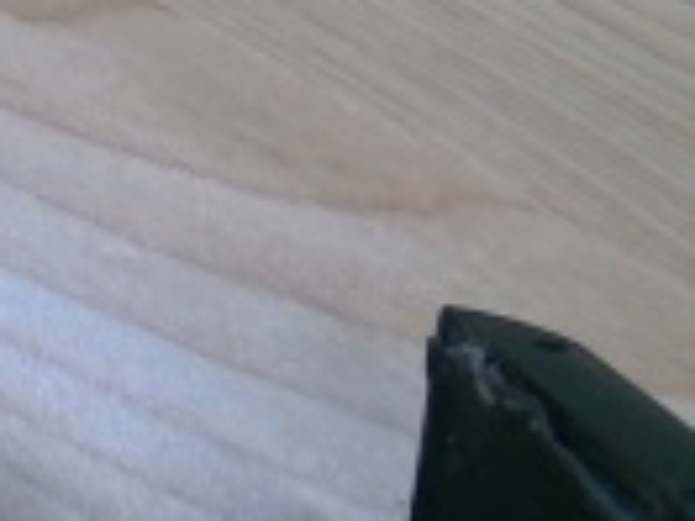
- Looking at this photo, what's the depth of point (560, 271)? Tell me briefly.
- 14.5 centimetres, roughly.
- Looking at this photo, what's the depth of point (2, 302)? Tell me briefly.
- 12.5 centimetres, roughly.
- Looking at this photo, what's the depth of point (639, 360)? Tell me briefly.
- 14.0 centimetres, roughly.
- Looking at this photo, what's the depth of point (365, 471)? Tell me briefly.
- 12.4 centimetres, roughly.
- Looking at this photo, what's the depth of point (260, 128)? Tell me briefly.
- 14.7 centimetres, roughly.
- Looking at this photo, what's the depth of point (508, 207)? Tell me briefly.
- 14.8 centimetres, roughly.
